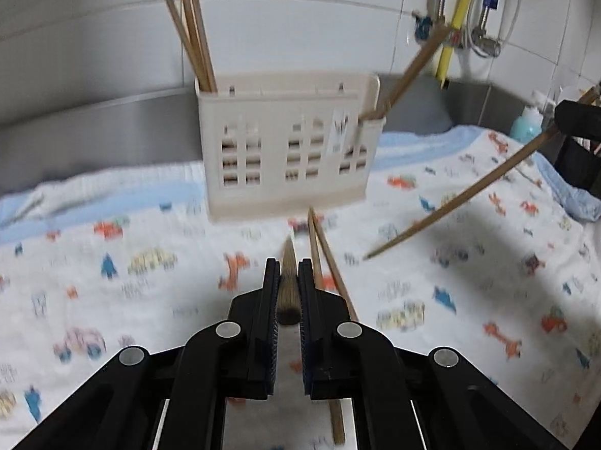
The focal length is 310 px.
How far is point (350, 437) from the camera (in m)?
0.164
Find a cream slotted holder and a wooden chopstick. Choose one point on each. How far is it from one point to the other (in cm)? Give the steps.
Cream slotted holder: pixel (287, 150), depth: about 29.7 cm
Wooden chopstick: pixel (288, 297), depth: about 11.7 cm
Offset across the image: about 7.9 cm
Depth offset = 29.7 - 11.7 = 18.0 cm
Straight-line distance = sqrt(offset across the image^2 + depth offset^2) = sqrt(7.9^2 + 18.0^2) = 19.7 cm
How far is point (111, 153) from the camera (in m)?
0.336
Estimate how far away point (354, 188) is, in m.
0.363
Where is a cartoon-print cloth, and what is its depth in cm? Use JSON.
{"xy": [83, 297], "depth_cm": 22.9}
